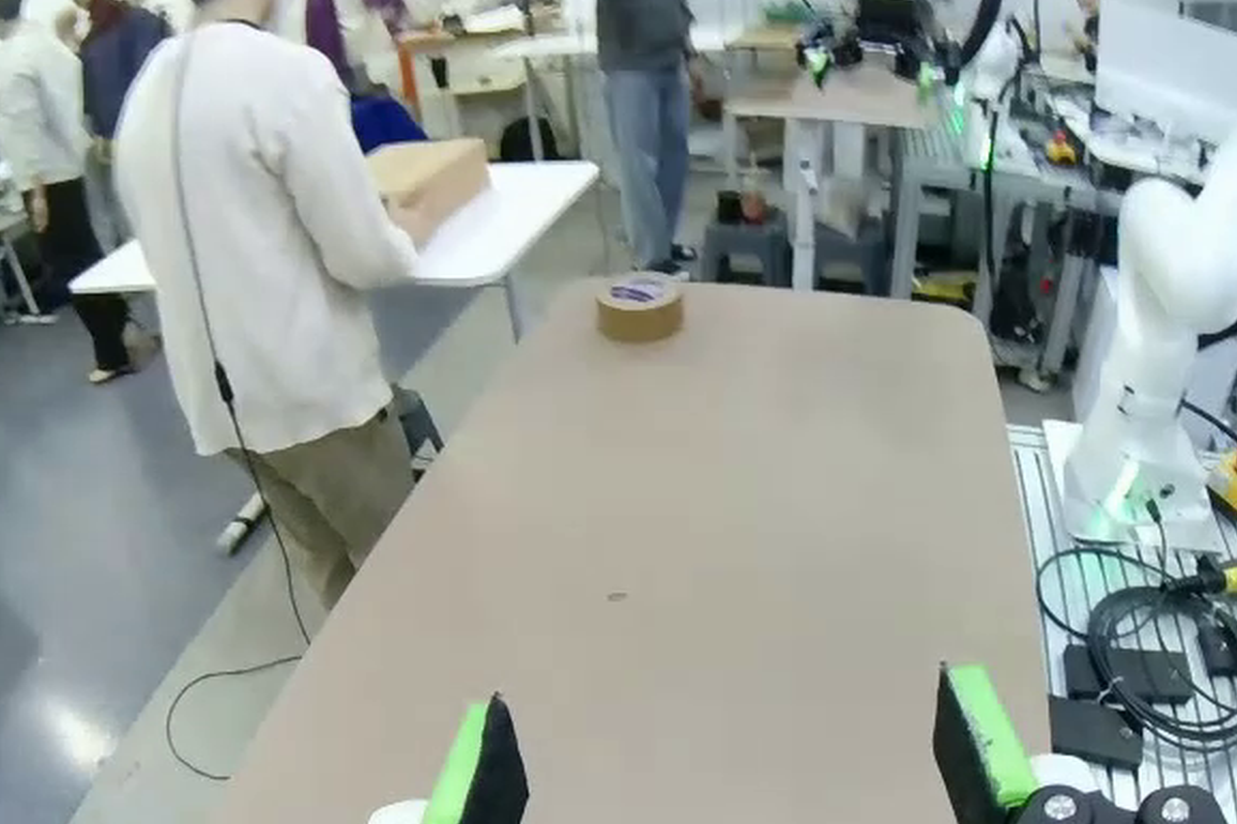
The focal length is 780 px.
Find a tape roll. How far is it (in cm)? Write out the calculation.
Pixel: (643, 309)
Opposite edges: (598, 308), (681, 308)
Size in the image = 681 − 598 = 83 px
Real size ≈ 10.5 cm
Depth = focal length × real size ÷ size in the image = 780 × 10.5 ÷ 83 = 98.7 cm
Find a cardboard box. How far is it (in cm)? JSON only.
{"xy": [437, 176], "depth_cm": 132.7}
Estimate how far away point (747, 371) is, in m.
0.902
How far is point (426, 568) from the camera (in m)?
0.679
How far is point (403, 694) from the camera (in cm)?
57.2
